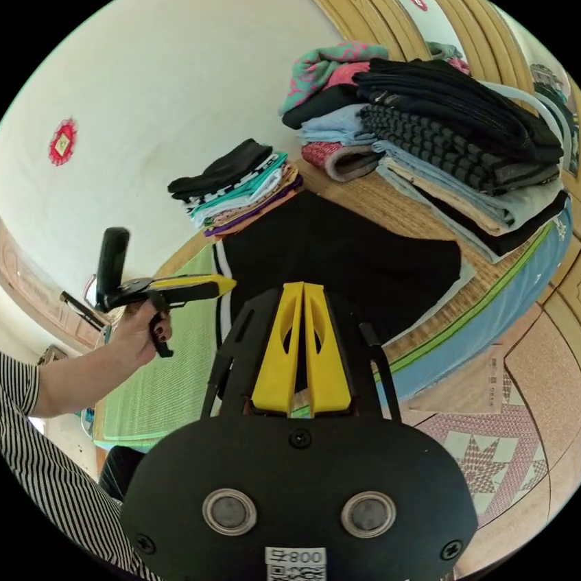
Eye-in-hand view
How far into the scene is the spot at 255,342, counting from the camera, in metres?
It's 0.080 m away.

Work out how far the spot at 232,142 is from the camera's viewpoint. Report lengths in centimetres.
The depth is 64.2 cm.

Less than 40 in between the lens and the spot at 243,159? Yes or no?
Yes.

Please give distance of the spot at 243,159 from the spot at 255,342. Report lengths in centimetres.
Straight line: 51.2 cm.

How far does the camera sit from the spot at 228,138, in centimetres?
Approximately 62.4 cm.

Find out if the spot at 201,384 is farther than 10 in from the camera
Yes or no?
Yes.

